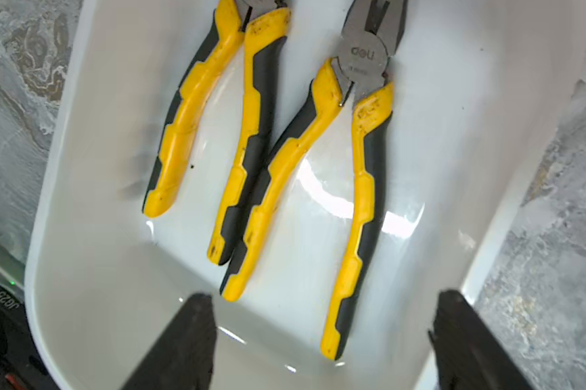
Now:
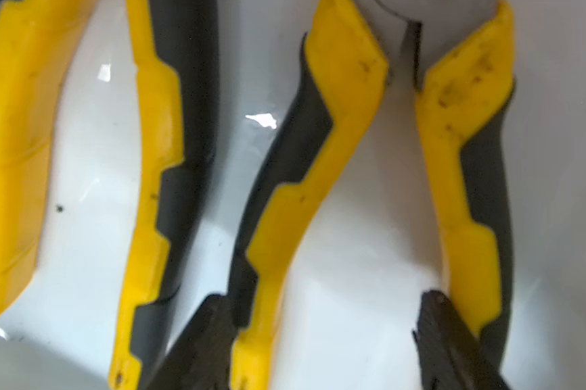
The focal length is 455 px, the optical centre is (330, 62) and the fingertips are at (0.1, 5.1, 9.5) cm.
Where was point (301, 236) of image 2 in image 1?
[295, 164]
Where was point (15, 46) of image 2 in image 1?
[198, 79]
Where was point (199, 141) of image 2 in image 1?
[266, 125]
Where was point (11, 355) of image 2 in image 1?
[154, 250]
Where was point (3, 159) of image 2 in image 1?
[181, 129]
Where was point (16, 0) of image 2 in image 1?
[202, 61]
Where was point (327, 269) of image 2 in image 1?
[305, 200]
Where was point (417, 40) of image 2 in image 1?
[352, 90]
